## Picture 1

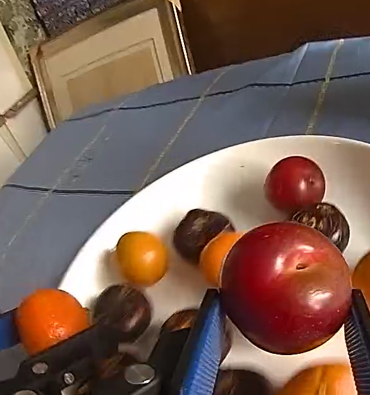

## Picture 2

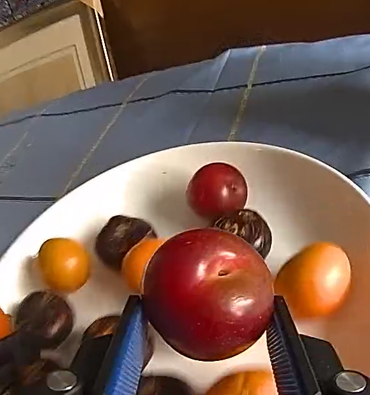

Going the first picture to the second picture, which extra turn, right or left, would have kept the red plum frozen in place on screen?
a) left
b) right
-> a) left
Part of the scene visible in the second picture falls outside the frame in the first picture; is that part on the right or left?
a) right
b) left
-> a) right
